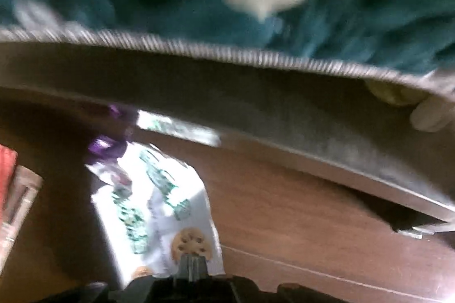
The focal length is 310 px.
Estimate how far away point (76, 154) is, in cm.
26.8
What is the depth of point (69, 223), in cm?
26.0
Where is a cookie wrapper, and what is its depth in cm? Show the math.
Position in the image: (152, 207)
Edges: (102, 227), (207, 199)
Size in pixels = √((207 − 102)² + (227 − 199)²) = 109 px
Actual size ≈ 8.3 cm
Depth = focal length × actual size ÷ size in pixels = 310 × 8.3 ÷ 109 = 23.6 cm
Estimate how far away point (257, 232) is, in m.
0.252
